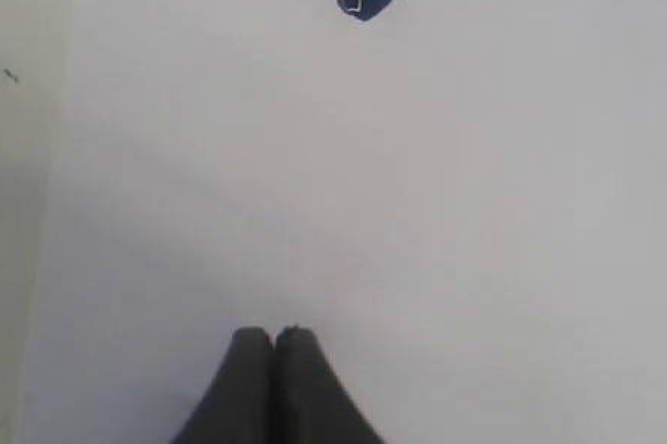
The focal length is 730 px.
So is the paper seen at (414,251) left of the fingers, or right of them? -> Right for the paper seen at (414,251).
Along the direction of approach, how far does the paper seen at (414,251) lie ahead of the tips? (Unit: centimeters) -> The paper seen at (414,251): 3.9 cm.
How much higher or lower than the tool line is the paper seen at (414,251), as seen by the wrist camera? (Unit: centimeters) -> 0.6 cm up.
